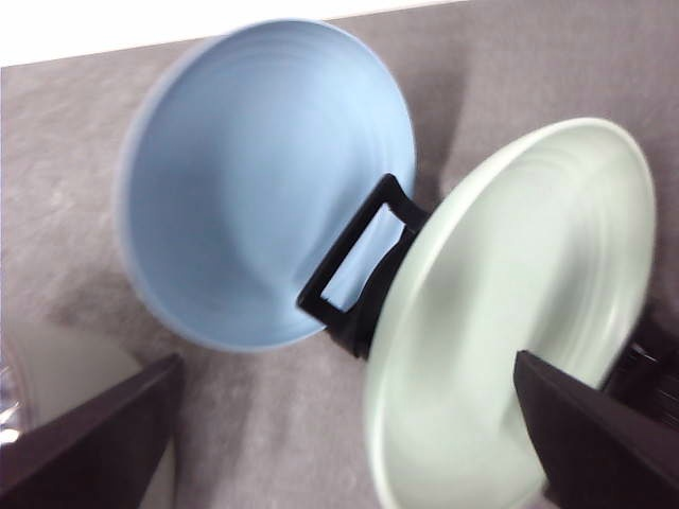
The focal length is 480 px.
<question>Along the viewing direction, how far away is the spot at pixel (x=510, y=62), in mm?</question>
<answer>400 mm</answer>
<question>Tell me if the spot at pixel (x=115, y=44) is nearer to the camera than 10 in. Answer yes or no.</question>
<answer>no</answer>
